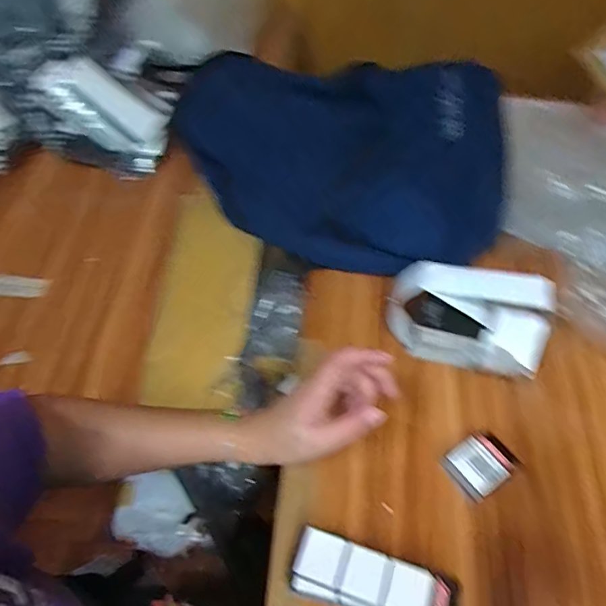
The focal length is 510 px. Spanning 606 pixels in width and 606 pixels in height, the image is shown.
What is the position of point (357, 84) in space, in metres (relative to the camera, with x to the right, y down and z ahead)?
(0.083, -0.329, 0.780)

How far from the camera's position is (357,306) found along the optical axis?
0.588 metres

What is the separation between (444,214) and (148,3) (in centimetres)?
52.4

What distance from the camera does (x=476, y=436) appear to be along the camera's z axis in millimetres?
451

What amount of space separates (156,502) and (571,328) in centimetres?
104.3

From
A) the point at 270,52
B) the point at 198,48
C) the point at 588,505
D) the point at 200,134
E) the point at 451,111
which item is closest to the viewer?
the point at 588,505

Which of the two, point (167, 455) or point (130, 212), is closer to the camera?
point (167, 455)

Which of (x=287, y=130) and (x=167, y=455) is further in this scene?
(x=287, y=130)

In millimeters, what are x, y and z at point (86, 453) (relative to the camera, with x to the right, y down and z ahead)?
(-173, 121, 408)

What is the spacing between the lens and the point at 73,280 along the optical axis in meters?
0.599

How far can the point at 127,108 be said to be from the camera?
2.245 ft

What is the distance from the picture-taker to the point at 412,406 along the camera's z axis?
1.652 ft

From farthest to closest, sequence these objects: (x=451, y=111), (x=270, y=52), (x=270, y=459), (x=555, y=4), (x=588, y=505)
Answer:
(x=555, y=4), (x=270, y=52), (x=451, y=111), (x=588, y=505), (x=270, y=459)

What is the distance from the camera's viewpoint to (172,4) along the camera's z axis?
769 millimetres

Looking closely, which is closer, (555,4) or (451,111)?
(451,111)

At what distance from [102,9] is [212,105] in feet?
0.663

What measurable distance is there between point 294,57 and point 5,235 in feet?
2.112

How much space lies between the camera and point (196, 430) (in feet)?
1.371

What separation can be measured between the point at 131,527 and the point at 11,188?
878 mm

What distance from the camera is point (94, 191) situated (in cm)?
68.1

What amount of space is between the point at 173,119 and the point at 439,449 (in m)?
0.544

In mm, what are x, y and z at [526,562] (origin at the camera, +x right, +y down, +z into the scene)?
(187, 218, 424)

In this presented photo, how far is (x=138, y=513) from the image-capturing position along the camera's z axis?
1.229m
